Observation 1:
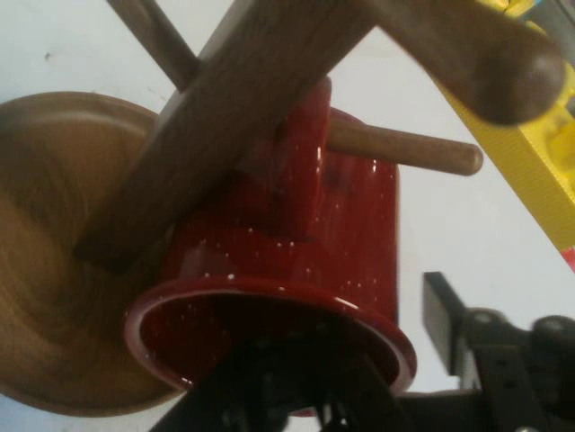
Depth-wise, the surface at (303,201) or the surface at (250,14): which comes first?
the surface at (250,14)

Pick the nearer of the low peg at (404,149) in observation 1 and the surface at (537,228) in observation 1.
the low peg at (404,149) in observation 1

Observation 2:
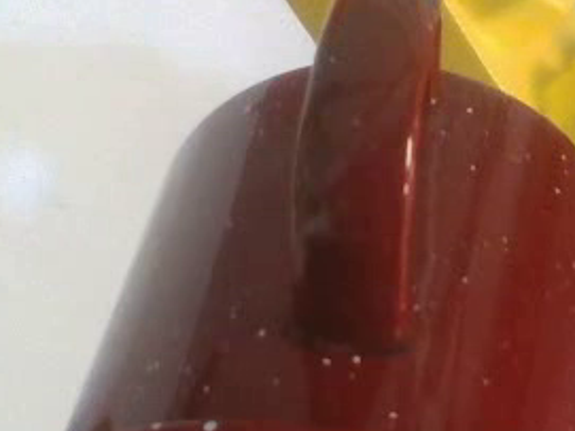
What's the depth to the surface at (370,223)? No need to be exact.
0.14 m

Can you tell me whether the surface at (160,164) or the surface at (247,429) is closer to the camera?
the surface at (247,429)

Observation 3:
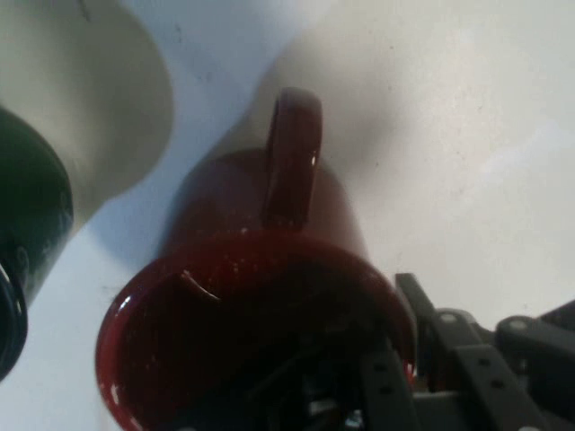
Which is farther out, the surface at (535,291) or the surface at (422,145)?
the surface at (535,291)

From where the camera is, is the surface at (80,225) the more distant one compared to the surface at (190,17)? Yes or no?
yes

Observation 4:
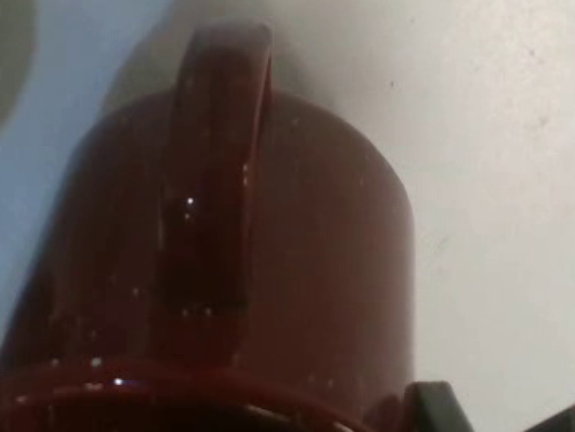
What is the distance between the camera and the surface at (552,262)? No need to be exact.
0.28 m

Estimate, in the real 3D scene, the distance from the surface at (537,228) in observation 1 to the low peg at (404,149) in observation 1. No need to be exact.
0.36 m

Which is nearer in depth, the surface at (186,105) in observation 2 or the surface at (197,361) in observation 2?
the surface at (197,361) in observation 2

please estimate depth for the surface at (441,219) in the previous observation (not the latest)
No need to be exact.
0.25 m

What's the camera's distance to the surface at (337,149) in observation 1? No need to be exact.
0.15 m

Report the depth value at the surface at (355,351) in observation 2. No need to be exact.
0.14 m

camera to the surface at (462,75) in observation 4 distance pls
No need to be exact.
0.25 m

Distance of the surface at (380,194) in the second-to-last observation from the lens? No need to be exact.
0.24 m

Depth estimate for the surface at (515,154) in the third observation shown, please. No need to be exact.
0.24 m

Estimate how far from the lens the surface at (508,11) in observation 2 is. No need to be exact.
0.81 m

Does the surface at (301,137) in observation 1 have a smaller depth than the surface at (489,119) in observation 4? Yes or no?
yes

